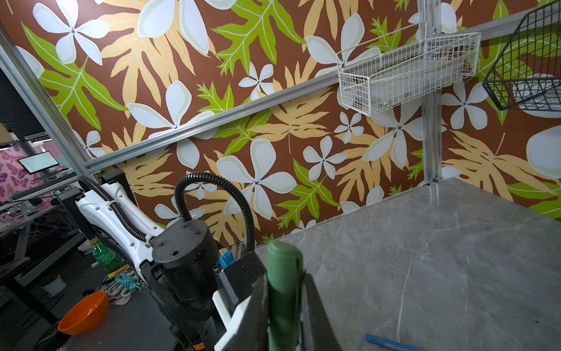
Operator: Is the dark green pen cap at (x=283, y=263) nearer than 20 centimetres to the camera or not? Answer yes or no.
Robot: Yes.
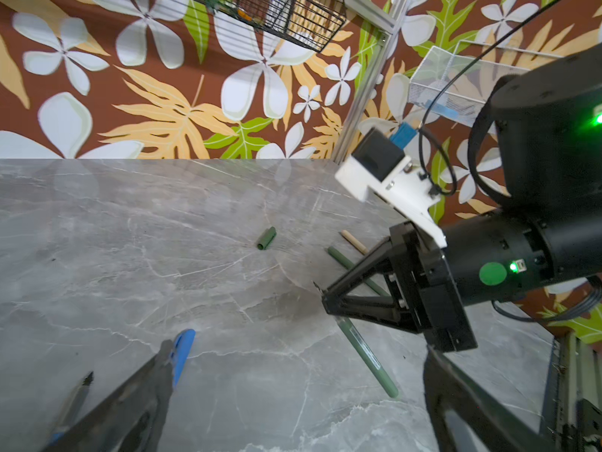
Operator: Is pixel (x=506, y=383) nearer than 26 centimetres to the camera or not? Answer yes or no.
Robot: No.
